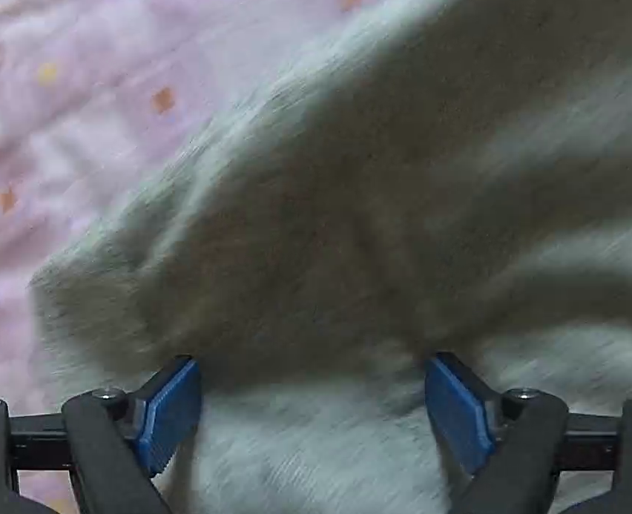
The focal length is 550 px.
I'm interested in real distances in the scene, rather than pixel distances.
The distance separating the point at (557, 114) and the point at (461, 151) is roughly 1.2 in.
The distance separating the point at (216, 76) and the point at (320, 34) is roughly 1.7 in.
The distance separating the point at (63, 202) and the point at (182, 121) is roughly 2.5 in.
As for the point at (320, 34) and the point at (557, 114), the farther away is the point at (320, 34).
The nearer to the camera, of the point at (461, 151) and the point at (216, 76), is the point at (461, 151).
